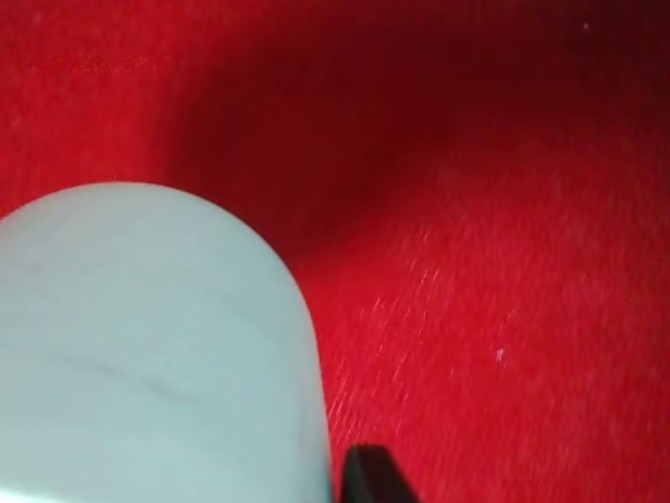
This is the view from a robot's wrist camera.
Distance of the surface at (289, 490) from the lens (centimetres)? 10 centimetres.
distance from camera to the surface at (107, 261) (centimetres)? 12 centimetres.
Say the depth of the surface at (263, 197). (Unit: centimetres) 21 centimetres.
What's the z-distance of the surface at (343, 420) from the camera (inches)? 9 inches.
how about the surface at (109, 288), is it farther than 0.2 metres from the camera No.
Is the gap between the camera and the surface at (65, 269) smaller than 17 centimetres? Yes.
